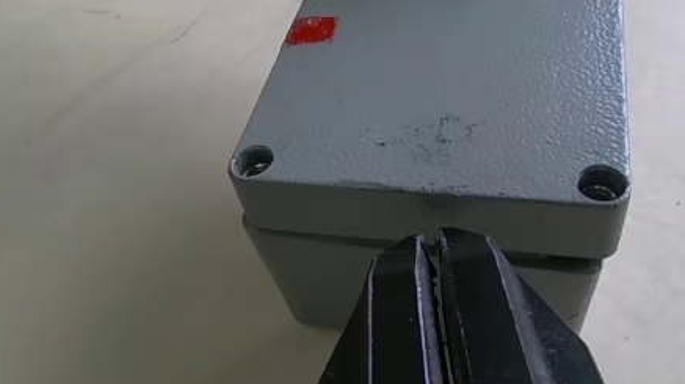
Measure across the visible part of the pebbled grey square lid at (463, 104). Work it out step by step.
True size ≈ 6.8 cm
Edge pixels: (256, 104), (626, 104)
Size in the image = 626 − 256 = 370 px
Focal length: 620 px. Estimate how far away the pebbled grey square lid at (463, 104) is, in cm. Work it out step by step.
Depth = focal length × true size / size in the image = 620 × 6.8 / 370 = 11.4 cm
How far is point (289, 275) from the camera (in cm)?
13.5
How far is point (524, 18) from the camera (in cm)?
12.2
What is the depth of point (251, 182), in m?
0.11
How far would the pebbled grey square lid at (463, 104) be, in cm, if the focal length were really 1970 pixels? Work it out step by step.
Depth = focal length × true size / size in the image = 1970 × 6.8 / 370 = 36.2 cm
